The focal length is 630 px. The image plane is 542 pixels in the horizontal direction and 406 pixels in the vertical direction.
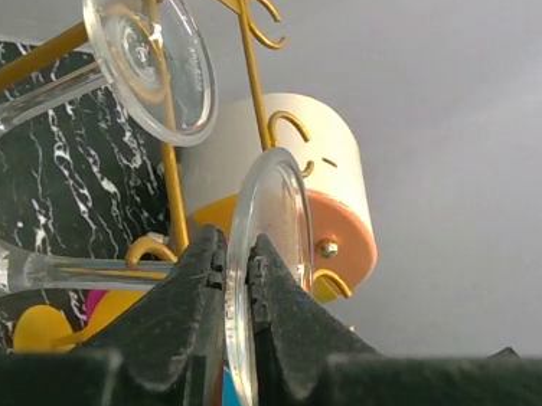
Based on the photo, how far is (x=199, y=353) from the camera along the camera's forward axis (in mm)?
75

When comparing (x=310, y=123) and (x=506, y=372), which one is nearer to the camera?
(x=506, y=372)

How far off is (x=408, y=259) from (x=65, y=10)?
632 millimetres

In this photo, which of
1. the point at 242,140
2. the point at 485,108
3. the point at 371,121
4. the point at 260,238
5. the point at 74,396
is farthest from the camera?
the point at 371,121

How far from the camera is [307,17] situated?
995 mm

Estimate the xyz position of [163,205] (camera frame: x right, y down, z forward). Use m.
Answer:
(-0.142, 0.002, 0.822)

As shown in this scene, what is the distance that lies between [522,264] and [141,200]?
1.848 ft

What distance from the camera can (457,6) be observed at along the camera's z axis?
919mm

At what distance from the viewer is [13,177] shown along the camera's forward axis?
592 mm

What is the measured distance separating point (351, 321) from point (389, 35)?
46.4 cm

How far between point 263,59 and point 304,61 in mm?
73

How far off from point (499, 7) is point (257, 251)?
897mm

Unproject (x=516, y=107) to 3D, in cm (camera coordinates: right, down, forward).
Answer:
(35.7, -14.1, 91.1)

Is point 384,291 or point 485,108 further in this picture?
point 384,291

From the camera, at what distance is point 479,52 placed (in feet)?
3.01

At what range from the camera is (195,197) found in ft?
2.30

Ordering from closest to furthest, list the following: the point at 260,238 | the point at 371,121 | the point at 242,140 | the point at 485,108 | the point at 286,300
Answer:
1. the point at 286,300
2. the point at 260,238
3. the point at 242,140
4. the point at 485,108
5. the point at 371,121

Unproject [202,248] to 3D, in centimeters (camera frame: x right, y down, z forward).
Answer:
(-1.3, 0.9, 12.2)

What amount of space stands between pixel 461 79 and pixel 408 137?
0.12 meters

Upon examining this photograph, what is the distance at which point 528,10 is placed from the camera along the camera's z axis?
887mm

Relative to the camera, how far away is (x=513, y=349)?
3.152ft

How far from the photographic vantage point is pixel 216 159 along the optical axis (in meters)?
0.72

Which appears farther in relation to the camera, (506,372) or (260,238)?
(260,238)
